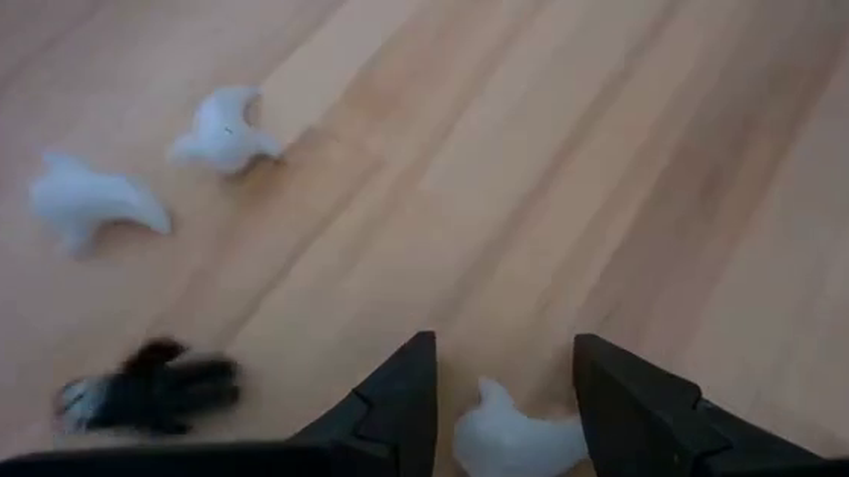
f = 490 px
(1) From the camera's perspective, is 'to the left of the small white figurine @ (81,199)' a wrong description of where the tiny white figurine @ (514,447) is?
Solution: Yes
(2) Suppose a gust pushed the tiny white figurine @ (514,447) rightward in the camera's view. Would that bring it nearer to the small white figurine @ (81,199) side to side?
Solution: No
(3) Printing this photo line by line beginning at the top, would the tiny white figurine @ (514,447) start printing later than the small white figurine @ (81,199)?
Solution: Yes
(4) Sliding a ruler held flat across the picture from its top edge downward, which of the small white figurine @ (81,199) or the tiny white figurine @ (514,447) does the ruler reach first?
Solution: The small white figurine
